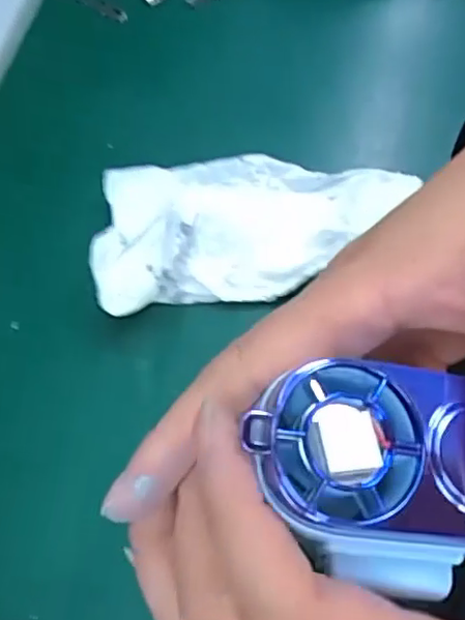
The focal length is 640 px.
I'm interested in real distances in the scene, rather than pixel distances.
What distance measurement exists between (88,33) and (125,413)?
234 mm

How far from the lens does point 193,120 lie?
15.46 inches

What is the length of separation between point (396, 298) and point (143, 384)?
6.62 inches

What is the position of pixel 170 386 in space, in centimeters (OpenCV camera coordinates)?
(-2.8, 3.5, 29.9)

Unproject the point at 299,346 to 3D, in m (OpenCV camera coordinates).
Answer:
(0.016, 0.009, 0.153)

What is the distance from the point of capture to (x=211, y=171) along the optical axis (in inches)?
12.36

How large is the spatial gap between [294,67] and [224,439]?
1.010 feet

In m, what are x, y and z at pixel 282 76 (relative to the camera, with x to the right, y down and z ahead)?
(0.031, -0.143, 0.389)

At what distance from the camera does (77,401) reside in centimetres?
29.7

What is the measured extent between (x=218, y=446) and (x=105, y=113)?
0.982 feet

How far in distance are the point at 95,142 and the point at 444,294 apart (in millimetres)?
285

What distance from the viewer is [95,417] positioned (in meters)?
0.29

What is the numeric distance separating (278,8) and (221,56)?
0.143ft

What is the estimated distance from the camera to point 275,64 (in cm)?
38.6

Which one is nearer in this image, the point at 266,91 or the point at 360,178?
the point at 360,178

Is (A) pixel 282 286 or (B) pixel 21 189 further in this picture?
(B) pixel 21 189

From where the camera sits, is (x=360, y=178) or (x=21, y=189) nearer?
(x=360, y=178)

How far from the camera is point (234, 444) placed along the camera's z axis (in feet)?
0.45

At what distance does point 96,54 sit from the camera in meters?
0.39

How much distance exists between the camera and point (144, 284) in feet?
0.94

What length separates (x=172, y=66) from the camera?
0.38 meters
